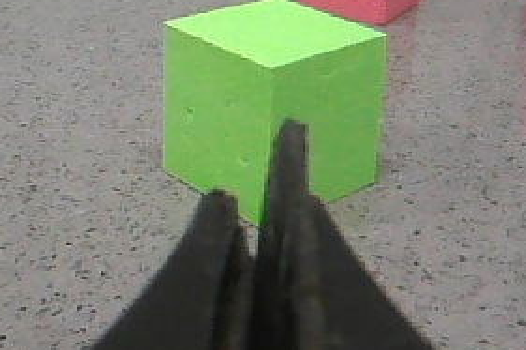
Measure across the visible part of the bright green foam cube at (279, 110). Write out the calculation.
Physical size ≈ 8.3 cm
Opposite edges: (163, 110), (380, 110)
Size in pixels = 380 − 163 = 217 px
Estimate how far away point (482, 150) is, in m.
0.393
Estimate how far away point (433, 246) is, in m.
0.319
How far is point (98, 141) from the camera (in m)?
0.385
